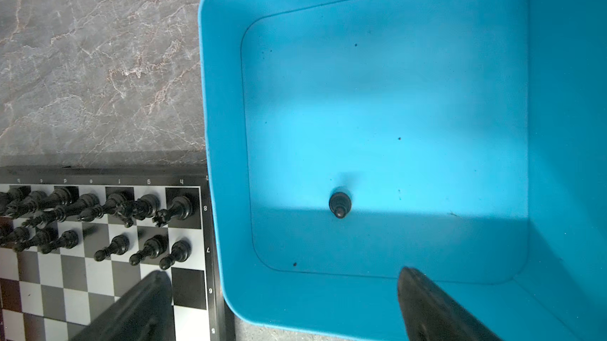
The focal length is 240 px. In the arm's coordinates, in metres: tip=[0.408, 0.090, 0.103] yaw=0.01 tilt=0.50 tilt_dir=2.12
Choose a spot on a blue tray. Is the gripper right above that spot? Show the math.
Blue tray: pixel (216, 118)
Where the gripper would land: (313, 212)
Offset right in the image ≈ -0.051 m
Offset up in the image ≈ 0.064 m
Image right, in the arm's axes = (cos(yaw), sin(yaw)) = (cos(0.01), sin(0.01)) = (1.000, 0.010)
Image up, in the arm's axes = (-sin(yaw), cos(yaw)) = (-0.010, 1.000)
Move = offset right · image right + offset up · image up = -0.051 · (1.000, 0.010) + 0.064 · (-0.010, 1.000) = (-0.052, 0.063) m
Goal = tip + move = (0.408, 0.090) + (-0.052, 0.063) = (0.356, 0.153) m
Distance to move = √((-0.052)² + 0.063²) = 0.082 m
Lined up (within 0.02 m)? 0.082 ≥ 0.02, so no
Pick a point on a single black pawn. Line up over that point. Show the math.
Single black pawn: pixel (339, 202)
Where the gripper would land: (313, 212)
Offset right in the image ≈ 0.019 m
Offset up in the image ≈ 0.011 m
Image right, in the arm's axes = (cos(yaw), sin(yaw)) = (cos(0.01), sin(0.01)) = (1.000, 0.010)
Image up, in the arm's axes = (-sin(yaw), cos(yaw)) = (-0.010, 1.000)
Move = offset right · image right + offset up · image up = 0.019 · (1.000, 0.010) + 0.011 · (-0.010, 1.000) = (0.019, 0.011) m
Goal = tip + move = (0.408, 0.090) + (0.019, 0.011) = (0.427, 0.101) m
Distance to move = √(0.019² + 0.011²) = 0.022 m
Already lined up (within 0.02 m)? 0.022 ≥ 0.02, so no
